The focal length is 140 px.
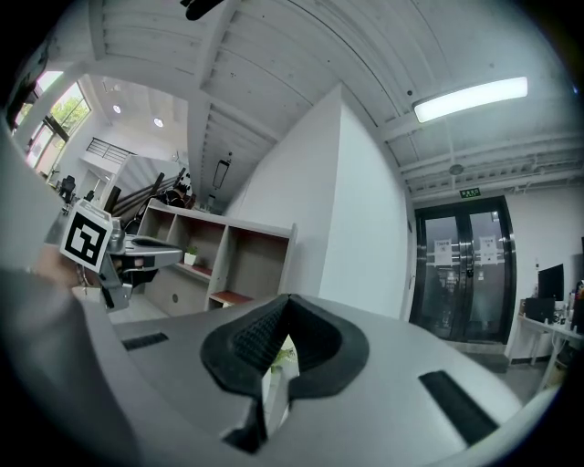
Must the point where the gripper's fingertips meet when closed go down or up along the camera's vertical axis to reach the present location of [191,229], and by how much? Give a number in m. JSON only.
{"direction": "up", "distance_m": 0.054}

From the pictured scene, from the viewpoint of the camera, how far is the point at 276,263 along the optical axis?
0.581m

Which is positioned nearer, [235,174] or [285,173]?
[285,173]

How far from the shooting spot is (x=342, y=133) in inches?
27.39

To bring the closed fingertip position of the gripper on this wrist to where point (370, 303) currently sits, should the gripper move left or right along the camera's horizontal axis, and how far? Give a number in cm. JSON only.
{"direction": "right", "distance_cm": 47.5}

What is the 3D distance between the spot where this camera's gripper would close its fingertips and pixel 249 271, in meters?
0.524

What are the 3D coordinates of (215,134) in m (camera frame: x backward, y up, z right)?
(-1.893, 1.618, -1.288)

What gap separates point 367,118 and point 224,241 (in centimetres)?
172.0

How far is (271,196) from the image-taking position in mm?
1198

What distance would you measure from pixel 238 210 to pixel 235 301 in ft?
7.027

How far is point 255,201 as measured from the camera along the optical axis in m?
1.624

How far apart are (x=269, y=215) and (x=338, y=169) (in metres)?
0.640

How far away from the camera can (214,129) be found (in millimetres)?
1780

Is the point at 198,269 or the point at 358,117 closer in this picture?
the point at 198,269

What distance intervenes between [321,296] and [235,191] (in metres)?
3.952

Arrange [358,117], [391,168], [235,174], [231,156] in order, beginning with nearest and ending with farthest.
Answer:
[358,117] → [391,168] → [231,156] → [235,174]

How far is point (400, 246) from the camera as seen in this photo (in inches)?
43.97

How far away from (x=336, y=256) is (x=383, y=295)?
656 millimetres

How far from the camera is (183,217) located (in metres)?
0.574

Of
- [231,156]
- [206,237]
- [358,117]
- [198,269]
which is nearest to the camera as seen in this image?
[198,269]

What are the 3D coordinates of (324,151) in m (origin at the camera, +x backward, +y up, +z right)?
(-0.741, 0.461, 0.193)

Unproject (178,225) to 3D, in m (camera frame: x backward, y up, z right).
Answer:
(-0.559, 0.019, -0.549)

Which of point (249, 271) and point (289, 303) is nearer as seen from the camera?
point (289, 303)

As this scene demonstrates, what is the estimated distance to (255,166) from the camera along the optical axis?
8.479ft

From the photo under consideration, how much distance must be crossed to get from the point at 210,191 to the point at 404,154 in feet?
16.653

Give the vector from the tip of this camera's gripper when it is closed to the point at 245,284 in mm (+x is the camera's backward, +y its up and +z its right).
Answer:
(-461, -187, -195)

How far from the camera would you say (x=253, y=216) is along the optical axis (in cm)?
144.5
